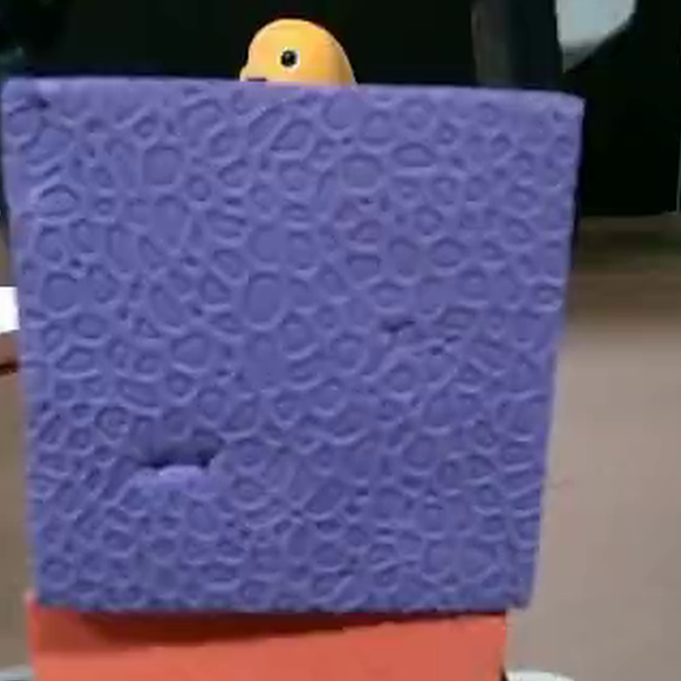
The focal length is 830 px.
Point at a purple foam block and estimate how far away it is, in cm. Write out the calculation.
Pixel: (294, 290)
Endpoints: (22, 345), (555, 345)
Apparent size = 555 - 22 = 533 px
Actual size ≈ 6.0 cm
Depth = focal length × actual size / apparent size = 830 × 6.0 / 533 = 9.3 cm
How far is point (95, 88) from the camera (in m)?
0.08
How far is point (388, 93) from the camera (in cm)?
8.7
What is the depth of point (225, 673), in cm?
10.4
